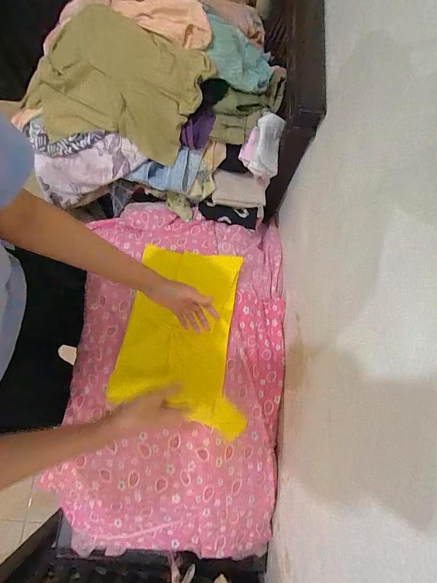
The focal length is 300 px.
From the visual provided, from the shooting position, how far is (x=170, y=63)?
0.65 meters

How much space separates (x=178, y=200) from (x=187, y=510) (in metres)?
0.71

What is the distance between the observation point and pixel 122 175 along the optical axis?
0.74m

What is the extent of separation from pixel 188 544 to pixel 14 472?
17.66 inches

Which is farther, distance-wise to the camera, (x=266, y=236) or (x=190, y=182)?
(x=266, y=236)

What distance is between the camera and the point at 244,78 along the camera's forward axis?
2.411 feet

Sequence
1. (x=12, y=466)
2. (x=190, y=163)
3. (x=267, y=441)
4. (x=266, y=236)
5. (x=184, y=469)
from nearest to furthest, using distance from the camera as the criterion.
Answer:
(x=12, y=466)
(x=184, y=469)
(x=267, y=441)
(x=190, y=163)
(x=266, y=236)

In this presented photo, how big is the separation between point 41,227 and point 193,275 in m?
0.34

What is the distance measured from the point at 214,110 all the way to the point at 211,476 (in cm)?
78.8

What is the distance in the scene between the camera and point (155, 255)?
0.69m

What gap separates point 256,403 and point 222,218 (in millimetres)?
471

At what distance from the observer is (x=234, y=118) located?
2.313ft

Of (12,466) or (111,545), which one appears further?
(111,545)

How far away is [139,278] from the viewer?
0.49 meters

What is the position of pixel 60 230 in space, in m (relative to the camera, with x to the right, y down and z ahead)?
(-0.220, -0.085, 0.408)

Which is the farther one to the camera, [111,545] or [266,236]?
[266,236]

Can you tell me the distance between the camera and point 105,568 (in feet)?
2.47

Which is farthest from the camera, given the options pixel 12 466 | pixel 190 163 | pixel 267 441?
pixel 190 163

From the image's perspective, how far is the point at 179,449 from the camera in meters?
0.57

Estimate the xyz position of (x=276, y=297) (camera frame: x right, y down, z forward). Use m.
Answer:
(0.148, 0.016, 0.767)

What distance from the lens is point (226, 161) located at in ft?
2.38

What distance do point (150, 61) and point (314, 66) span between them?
48.6cm

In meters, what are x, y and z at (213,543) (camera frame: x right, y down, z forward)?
(-0.011, 0.515, 0.592)
